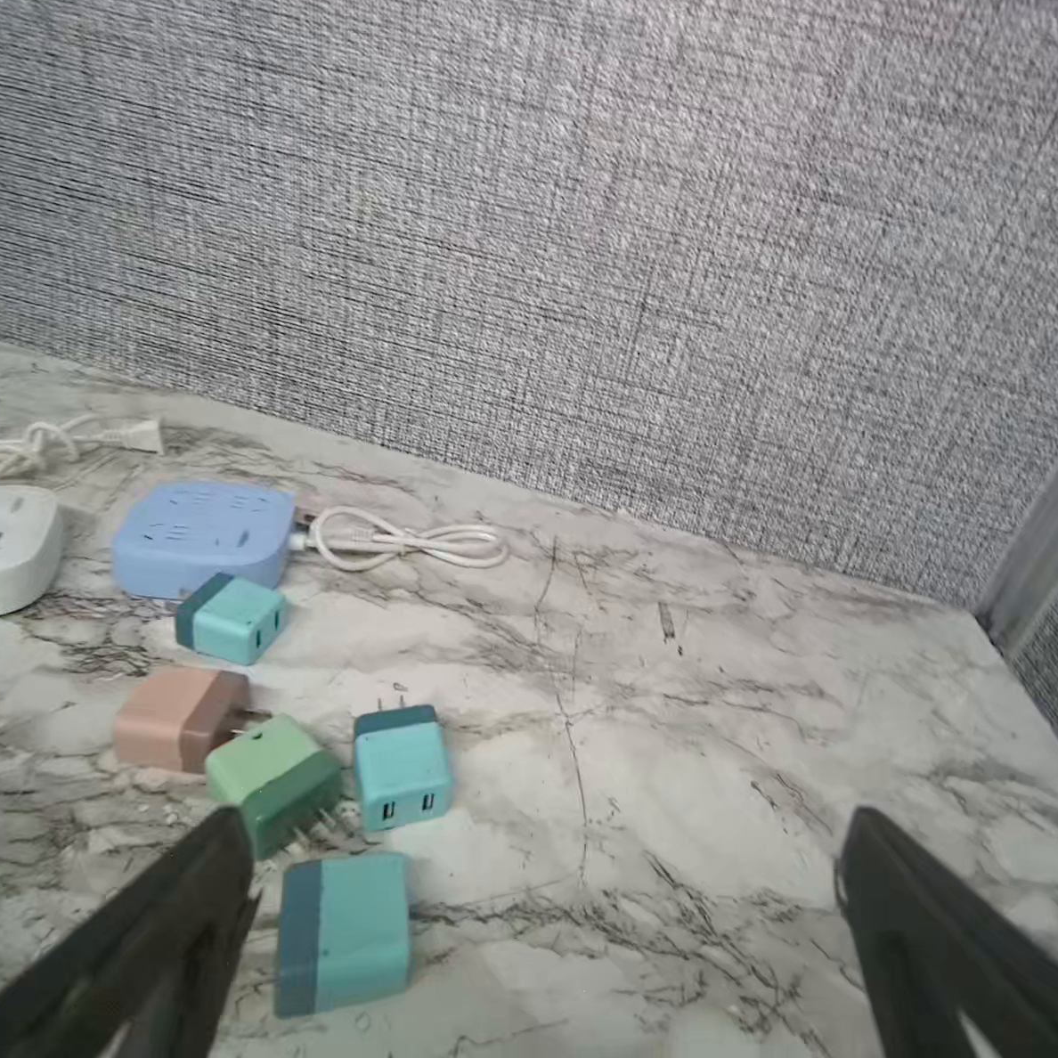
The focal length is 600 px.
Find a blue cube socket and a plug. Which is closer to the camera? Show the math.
Blue cube socket: at (401, 740), depth ~ 28.7 cm
Plug: at (276, 777), depth ~ 25.9 cm
Compare the depths: 25.9 < 28.7
Answer: plug
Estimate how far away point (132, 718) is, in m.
0.271
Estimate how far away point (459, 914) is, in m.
0.253
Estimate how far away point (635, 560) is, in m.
0.523
